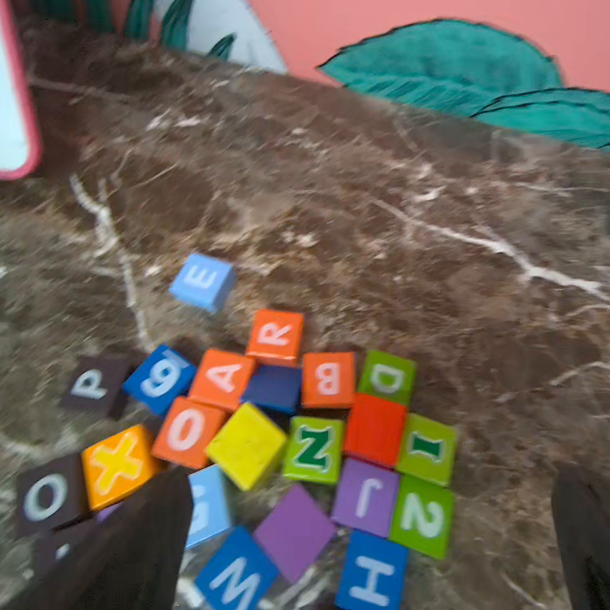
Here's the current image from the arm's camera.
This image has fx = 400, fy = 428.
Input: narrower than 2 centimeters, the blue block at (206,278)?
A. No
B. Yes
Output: A. No
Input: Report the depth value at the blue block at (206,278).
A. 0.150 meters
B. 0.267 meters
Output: B. 0.267 meters
